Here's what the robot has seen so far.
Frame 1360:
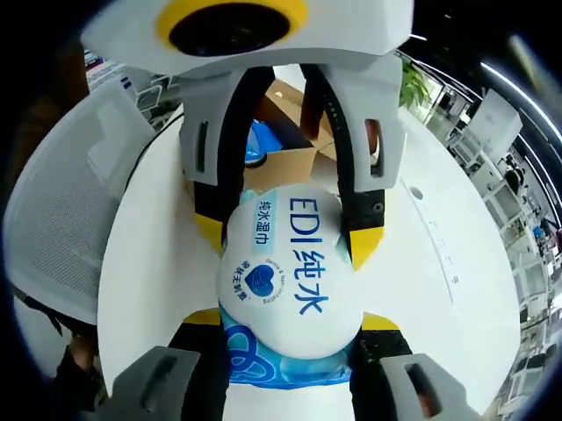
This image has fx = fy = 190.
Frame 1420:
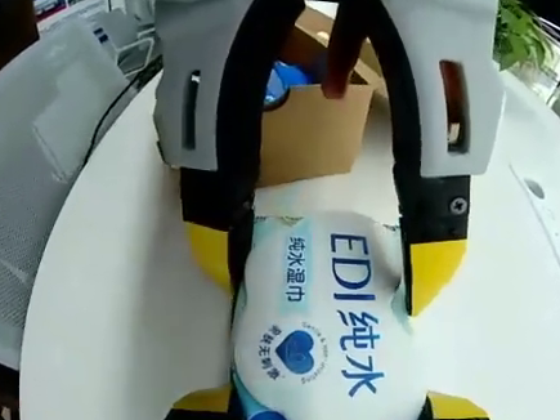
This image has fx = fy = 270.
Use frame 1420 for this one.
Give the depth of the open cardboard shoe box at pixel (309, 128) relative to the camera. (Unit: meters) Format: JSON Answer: {"value_m": 0.197}
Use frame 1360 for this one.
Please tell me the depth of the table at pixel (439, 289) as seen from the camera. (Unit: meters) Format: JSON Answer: {"value_m": 0.230}
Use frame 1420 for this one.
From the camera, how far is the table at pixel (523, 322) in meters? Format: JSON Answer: {"value_m": 0.146}
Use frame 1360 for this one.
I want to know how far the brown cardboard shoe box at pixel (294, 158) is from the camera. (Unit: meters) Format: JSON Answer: {"value_m": 0.202}
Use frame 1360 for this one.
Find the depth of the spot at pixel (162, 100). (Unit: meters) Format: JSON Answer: {"value_m": 1.188}
